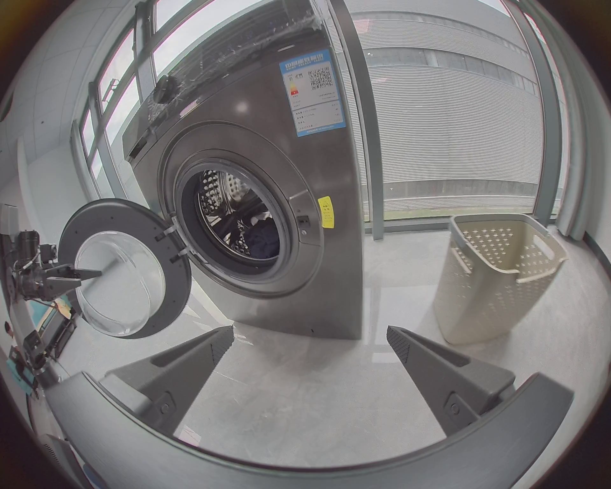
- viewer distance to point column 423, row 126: 65.8 centimetres
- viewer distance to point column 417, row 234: 92.6 centimetres
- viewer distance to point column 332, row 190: 24.3 centimetres
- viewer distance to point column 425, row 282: 62.7 centimetres
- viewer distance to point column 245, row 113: 20.2 centimetres
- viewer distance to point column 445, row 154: 70.8 centimetres
